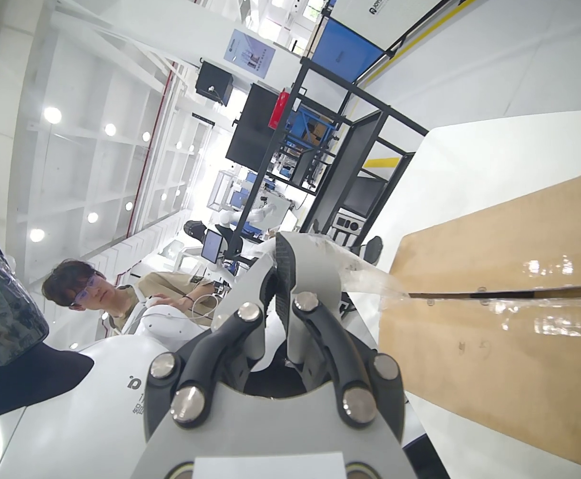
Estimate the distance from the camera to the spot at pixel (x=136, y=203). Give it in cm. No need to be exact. about 482 cm
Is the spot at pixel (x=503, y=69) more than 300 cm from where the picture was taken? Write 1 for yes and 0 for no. 0
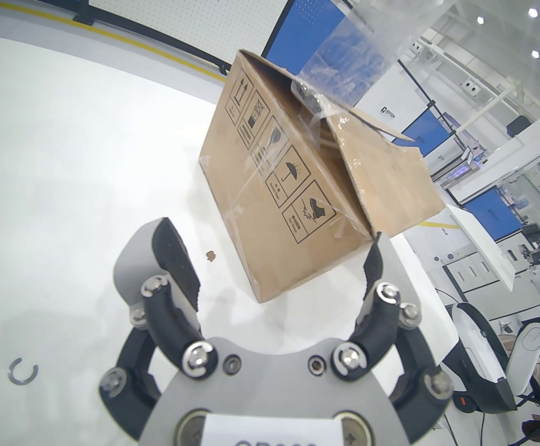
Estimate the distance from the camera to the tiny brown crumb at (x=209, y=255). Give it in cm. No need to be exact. about 24 cm
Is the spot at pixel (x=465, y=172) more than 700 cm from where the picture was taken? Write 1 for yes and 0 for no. 0
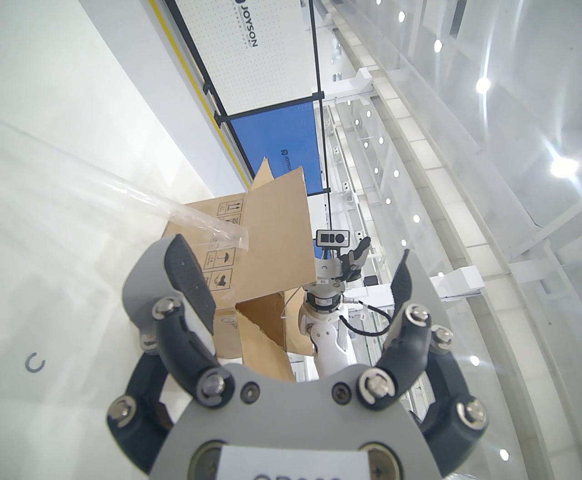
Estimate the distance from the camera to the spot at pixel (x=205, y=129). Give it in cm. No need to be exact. about 204 cm
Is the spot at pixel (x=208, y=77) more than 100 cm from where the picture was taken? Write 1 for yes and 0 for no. 1
